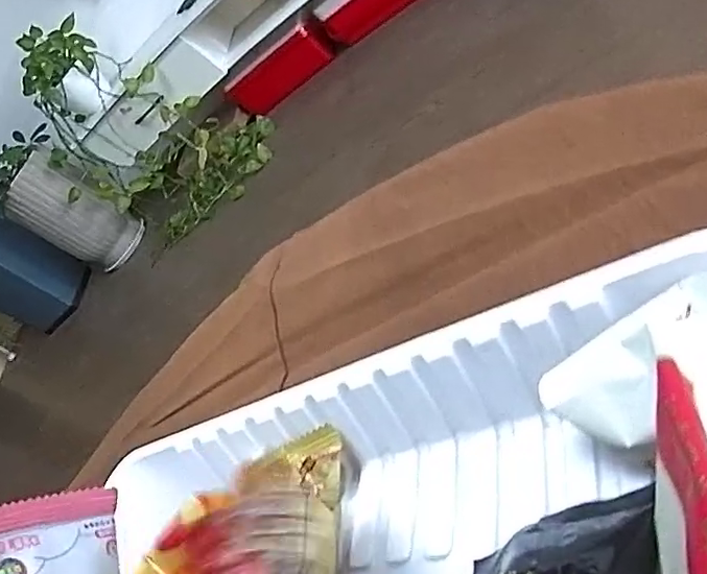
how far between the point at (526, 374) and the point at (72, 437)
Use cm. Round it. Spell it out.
One hundred sixty-nine centimetres
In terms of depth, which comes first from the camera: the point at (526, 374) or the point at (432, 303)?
The point at (526, 374)
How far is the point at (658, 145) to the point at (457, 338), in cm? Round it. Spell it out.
Eleven centimetres
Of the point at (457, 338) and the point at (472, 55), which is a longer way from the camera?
The point at (472, 55)
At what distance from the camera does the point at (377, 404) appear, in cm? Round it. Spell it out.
Nineteen centimetres
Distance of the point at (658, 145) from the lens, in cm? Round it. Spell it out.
Twenty centimetres
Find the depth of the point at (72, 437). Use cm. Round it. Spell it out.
One hundred sixty centimetres
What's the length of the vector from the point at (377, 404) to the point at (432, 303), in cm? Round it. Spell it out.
Five centimetres
